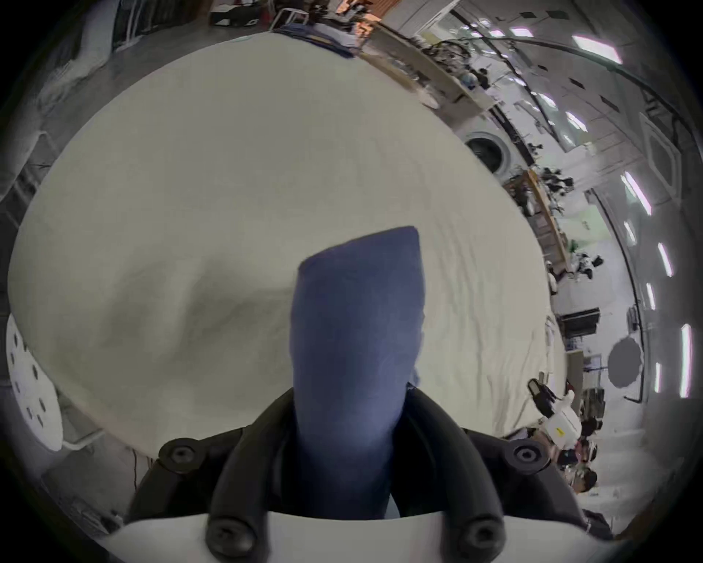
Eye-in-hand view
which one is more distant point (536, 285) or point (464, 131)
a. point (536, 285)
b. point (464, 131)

b

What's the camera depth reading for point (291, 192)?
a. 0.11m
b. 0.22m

b

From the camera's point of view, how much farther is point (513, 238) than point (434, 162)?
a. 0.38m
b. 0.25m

b

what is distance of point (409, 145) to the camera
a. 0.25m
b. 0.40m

b

